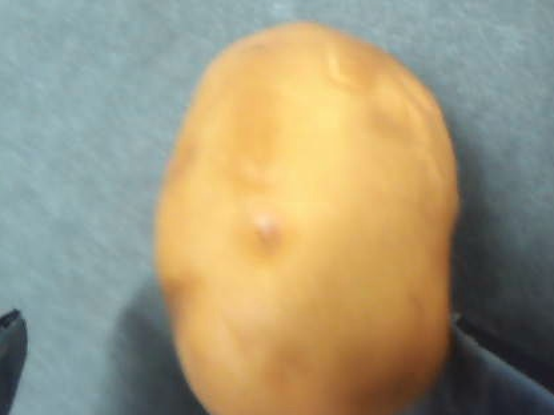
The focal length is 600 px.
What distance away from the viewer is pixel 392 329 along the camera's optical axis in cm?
10.2

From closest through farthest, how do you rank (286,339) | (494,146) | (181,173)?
(286,339), (181,173), (494,146)

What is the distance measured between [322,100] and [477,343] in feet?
0.187

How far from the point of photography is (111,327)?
156mm

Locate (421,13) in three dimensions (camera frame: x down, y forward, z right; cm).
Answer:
(-5.9, 18.6, 4.4)

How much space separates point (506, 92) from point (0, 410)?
0.148m

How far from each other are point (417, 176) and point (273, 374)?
43 mm

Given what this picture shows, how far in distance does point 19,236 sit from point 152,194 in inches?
1.62

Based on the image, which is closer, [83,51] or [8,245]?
[8,245]

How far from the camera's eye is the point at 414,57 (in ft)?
0.589

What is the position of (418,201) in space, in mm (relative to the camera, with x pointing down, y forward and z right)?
(-1, 107, 25)

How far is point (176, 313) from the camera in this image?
112 mm

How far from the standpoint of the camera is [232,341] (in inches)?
3.89

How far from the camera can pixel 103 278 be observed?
163 mm

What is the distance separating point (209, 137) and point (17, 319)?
2.13 inches

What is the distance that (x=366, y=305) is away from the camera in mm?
100

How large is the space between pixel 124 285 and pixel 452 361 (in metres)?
0.085

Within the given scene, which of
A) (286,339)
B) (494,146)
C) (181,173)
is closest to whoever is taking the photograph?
(286,339)

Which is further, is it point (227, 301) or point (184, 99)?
point (184, 99)

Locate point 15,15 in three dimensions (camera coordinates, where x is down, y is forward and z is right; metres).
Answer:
(-0.069, 0.212, -0.094)

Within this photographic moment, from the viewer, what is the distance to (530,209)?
0.507 feet

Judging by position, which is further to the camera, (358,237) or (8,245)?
(8,245)

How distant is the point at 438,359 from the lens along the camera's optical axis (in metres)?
0.111
